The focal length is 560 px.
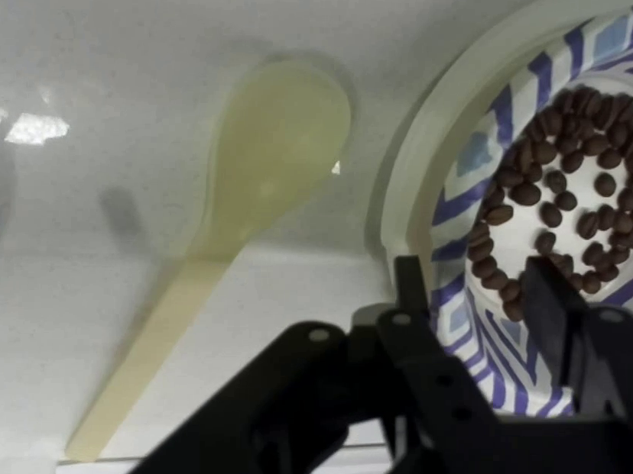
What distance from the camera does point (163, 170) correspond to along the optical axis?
170mm

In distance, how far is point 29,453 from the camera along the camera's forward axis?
0.636ft

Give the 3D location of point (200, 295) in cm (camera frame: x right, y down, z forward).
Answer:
(-3.7, 1.9, 18.8)

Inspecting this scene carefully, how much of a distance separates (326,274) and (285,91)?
6.6 centimetres

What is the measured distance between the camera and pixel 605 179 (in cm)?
20.2

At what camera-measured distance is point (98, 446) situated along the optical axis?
200 millimetres

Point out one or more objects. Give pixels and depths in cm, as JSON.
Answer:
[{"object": "plain plate", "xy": [426, 140], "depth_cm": 17.3}]

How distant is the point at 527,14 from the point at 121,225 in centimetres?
14.5

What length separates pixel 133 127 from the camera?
0.535 ft

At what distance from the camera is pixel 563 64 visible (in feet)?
0.46

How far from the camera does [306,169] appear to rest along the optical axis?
0.575 feet

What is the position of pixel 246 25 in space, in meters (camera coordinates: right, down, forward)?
(-0.019, -0.060, 0.160)

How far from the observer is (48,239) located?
0.17 m

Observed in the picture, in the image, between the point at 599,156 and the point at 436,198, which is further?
the point at 599,156

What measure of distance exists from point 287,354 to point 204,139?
8.1 centimetres

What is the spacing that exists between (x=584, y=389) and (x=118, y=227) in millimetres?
134
